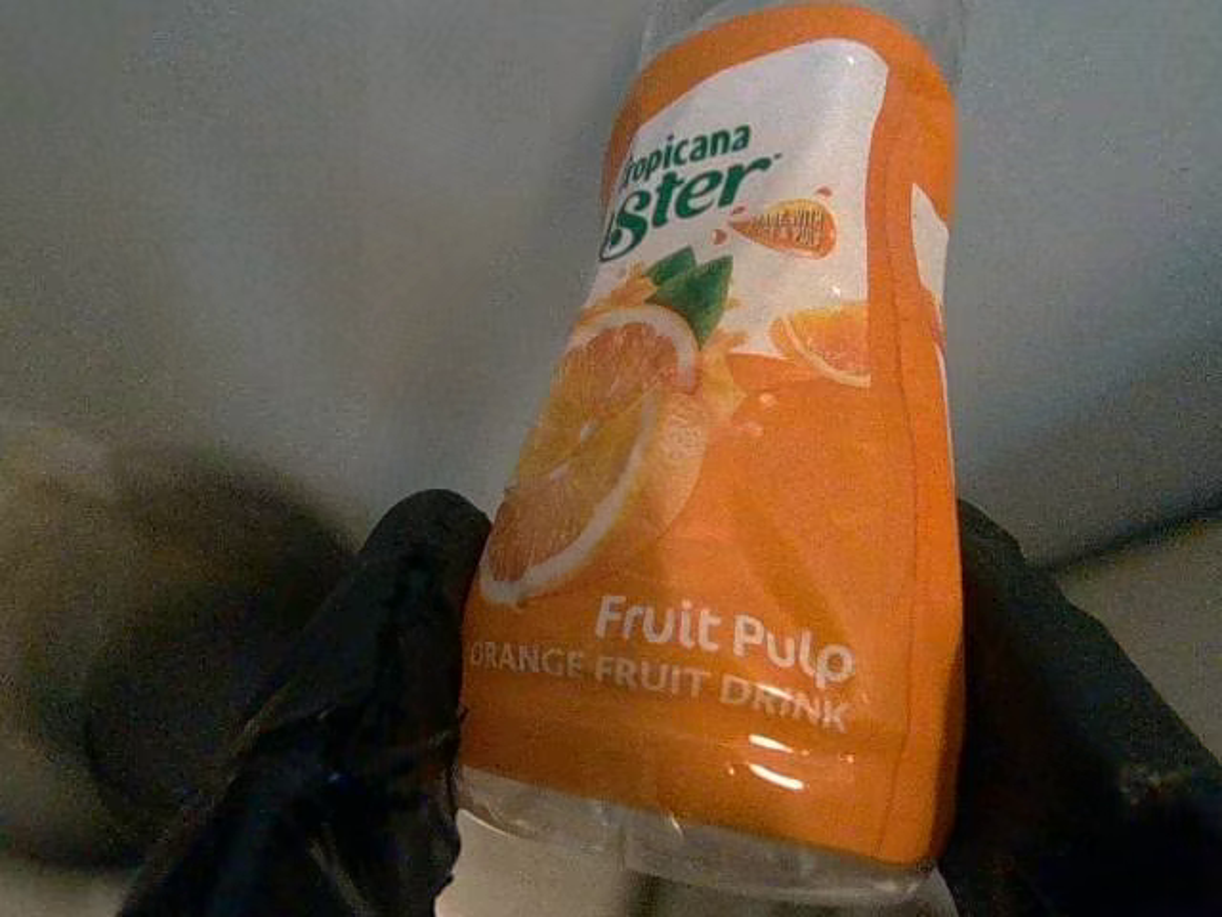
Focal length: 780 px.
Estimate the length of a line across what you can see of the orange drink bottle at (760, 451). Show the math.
Physical span ≈ 4.5 cm
Edge pixels: (524, 444), (950, 458)
Apparent span = √((950 - 524)² + (458 - 444)²) = 426 px
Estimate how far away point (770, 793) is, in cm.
6.0
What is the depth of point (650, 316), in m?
0.083
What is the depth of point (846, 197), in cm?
8.6
